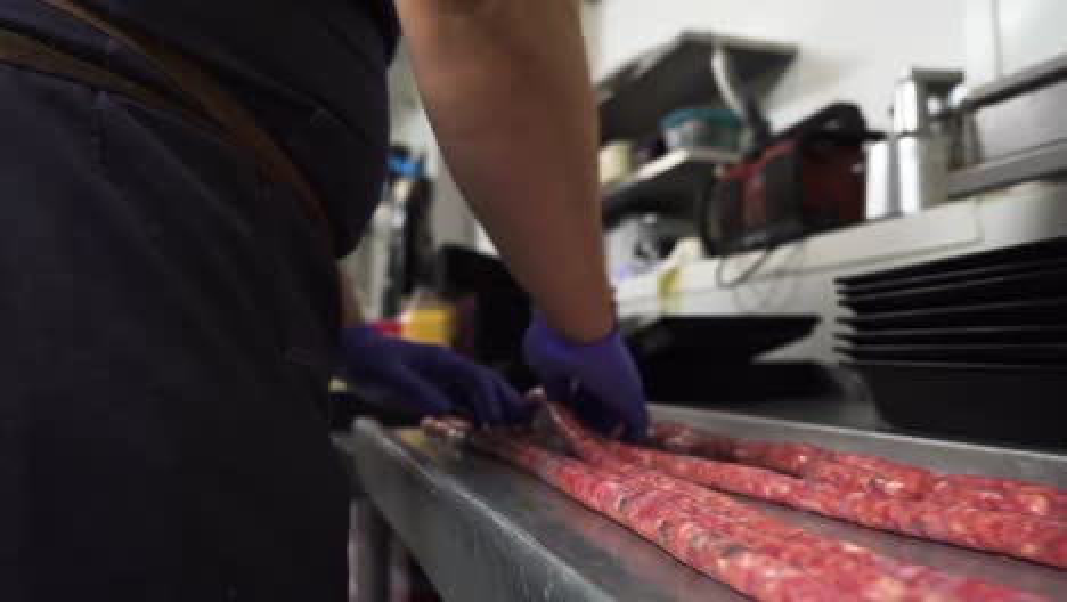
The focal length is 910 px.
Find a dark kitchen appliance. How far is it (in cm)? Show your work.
Pixel: (792, 185)
Opposite edges: (705, 242), (869, 133)
Apparent size = sqrt((869 - 705)^2 + (242 - 133)^2) = 197 px
Real size ≈ 32.8 cm
Depth = focal length * real size / apparent size = 910 * 32.8 / 197 = 151.5 cm
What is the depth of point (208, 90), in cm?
78.9
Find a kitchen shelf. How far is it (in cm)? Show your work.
Pixel: (685, 80)
Opposite edges: (600, 108), (794, 46)
Apparent size = sqrt((794 - 600)^2 + (108 - 46)^2) = 204 px
Real size ≈ 48.0 cm
Depth = focal length * real size / apparent size = 910 * 48.0 / 204 = 214.1 cm
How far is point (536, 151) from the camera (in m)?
0.81
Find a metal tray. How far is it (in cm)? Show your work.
Pixel: (714, 336)
Opposite edges: (628, 340), (817, 324)
Apparent size = sqrt((817 - 628)^2 + (340 - 324)^2) = 190 px
Real size ≈ 25.9 cm
Depth = focal length * real size / apparent size = 910 * 25.9 / 190 = 124.0 cm
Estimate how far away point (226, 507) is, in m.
0.75
